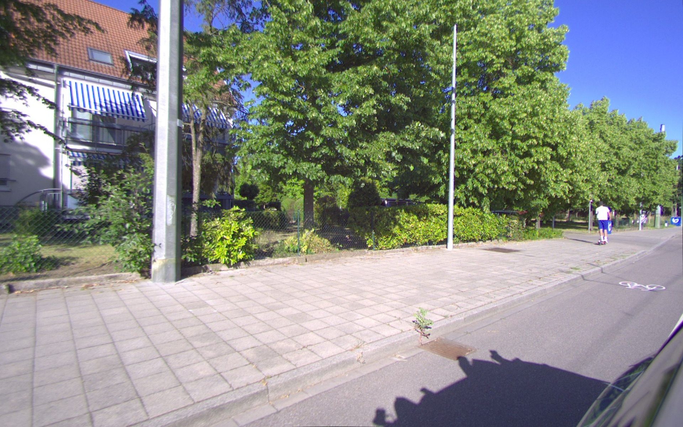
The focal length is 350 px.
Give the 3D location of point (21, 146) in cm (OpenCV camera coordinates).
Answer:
(-1302, -249, 1457)

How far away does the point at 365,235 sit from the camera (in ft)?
32.5

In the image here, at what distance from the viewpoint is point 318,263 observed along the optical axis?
8.02 meters

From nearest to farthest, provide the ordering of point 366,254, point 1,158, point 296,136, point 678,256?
1. point 296,136
2. point 366,254
3. point 678,256
4. point 1,158

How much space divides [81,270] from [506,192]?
1382 centimetres

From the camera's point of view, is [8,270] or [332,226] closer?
[8,270]

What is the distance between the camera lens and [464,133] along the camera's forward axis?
13.0 meters

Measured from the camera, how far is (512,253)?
35.4 feet

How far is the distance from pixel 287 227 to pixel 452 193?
9096 millimetres

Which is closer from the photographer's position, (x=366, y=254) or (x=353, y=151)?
(x=353, y=151)

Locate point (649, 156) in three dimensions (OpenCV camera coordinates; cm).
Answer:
(2542, -413, 2873)

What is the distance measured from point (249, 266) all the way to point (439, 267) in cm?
420

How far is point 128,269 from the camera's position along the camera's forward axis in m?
6.14

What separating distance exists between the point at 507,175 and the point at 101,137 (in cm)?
1624

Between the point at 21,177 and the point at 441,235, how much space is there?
1690 cm

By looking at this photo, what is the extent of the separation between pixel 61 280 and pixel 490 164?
12.2 meters

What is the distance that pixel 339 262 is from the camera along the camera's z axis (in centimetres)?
822

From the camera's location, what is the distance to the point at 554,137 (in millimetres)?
12641

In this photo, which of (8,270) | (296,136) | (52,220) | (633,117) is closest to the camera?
(8,270)

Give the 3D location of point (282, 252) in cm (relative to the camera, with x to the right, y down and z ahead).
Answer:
(-133, 101, 863)

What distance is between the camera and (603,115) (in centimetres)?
2535

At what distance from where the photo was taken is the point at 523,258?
9.93 m
